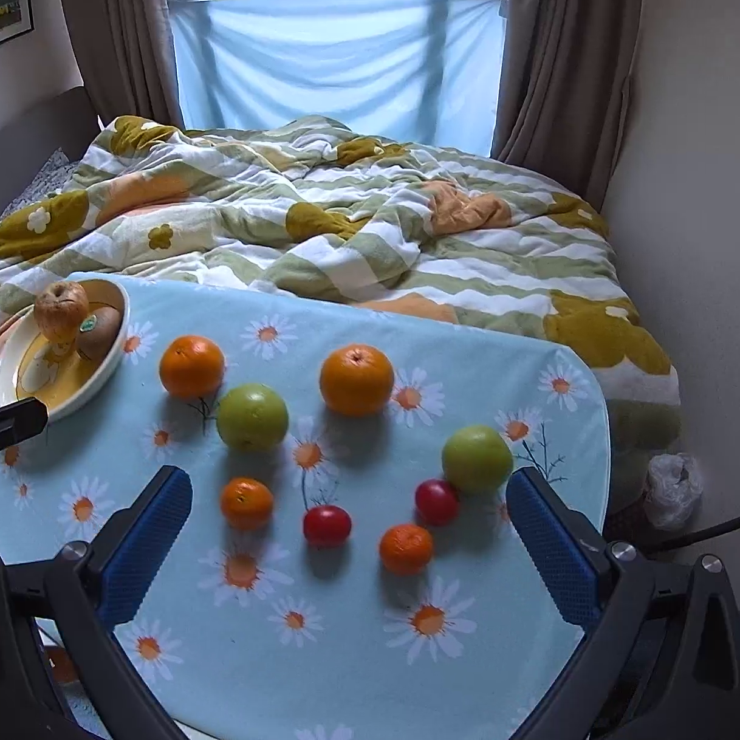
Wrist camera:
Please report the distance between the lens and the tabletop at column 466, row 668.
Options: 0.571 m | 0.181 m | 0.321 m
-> 0.181 m
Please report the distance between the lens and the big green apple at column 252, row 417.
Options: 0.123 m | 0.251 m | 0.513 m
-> 0.251 m
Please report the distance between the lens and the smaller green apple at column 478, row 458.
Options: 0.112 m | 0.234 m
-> 0.234 m
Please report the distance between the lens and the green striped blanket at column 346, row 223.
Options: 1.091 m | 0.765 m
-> 0.765 m
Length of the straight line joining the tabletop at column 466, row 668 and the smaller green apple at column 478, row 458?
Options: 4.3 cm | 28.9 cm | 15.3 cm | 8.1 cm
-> 15.3 cm
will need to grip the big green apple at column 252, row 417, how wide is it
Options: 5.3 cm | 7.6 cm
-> 5.3 cm
